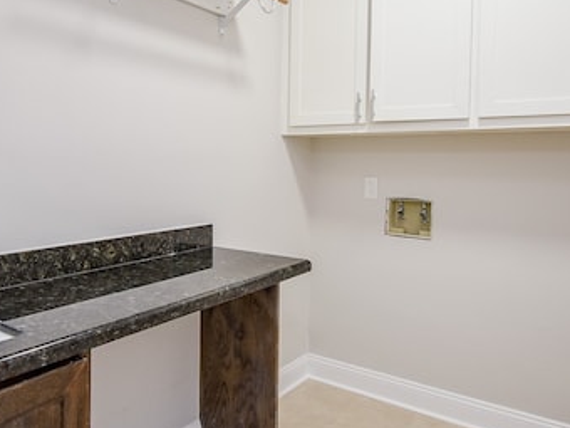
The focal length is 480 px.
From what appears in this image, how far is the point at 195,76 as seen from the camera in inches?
81.0

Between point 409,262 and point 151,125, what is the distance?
1.51m

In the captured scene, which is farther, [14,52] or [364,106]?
[364,106]

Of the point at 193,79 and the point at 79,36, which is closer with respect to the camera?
the point at 79,36

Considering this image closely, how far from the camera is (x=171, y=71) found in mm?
1943

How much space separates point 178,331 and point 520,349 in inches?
62.0

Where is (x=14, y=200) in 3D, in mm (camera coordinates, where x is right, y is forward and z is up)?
(-844, 1472, 45)

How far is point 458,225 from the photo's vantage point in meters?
2.44

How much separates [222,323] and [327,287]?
979 mm

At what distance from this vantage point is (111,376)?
1786mm

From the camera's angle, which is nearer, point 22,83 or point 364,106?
point 22,83

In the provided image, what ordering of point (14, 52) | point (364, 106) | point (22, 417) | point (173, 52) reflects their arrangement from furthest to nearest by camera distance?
point (364, 106) > point (173, 52) > point (14, 52) > point (22, 417)

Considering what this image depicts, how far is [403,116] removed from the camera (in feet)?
7.31

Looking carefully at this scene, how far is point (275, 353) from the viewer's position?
1.88 meters

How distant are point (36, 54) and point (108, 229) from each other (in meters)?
0.64

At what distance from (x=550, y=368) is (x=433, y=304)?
0.56m

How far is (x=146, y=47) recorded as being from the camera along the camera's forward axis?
1.83 m

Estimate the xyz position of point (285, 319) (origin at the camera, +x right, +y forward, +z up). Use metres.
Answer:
(0.00, 2.75, -0.58)

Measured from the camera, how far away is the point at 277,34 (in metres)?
2.55

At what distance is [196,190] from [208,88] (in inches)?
18.4

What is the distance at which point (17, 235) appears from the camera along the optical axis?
1489 mm

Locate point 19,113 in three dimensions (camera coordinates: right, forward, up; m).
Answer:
(-0.83, 1.46, 0.32)

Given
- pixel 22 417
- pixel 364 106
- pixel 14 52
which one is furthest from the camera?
pixel 364 106
